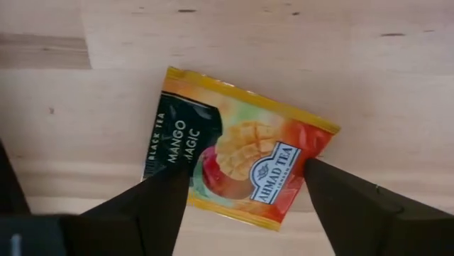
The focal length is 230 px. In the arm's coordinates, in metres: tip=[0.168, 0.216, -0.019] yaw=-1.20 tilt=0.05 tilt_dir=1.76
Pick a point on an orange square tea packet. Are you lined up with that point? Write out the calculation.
Orange square tea packet: at (242, 137)
Where the gripper would land: (250, 170)
Error right in the image ≈ -0.004 m
Error up in the image ≈ 0.019 m
Image right, in the arm's axes = (cos(yaw), sin(yaw)) = (cos(-1.20), sin(-1.20)) = (0.362, -0.932)
Image up, in the arm's axes = (-sin(yaw), cos(yaw)) = (0.932, 0.362)
Move = error right · image right + error up · image up = -0.004 · (0.362, -0.932) + 0.019 · (0.932, 0.362) = (0.016, 0.011) m
Goal = tip + move = (0.168, 0.216) + (0.016, 0.011) = (0.184, 0.227) m
Distance to move = √(0.016² + 0.011²) = 0.019 m
Lined up (within 0.02 m)? 0.019 < 0.02, so yes
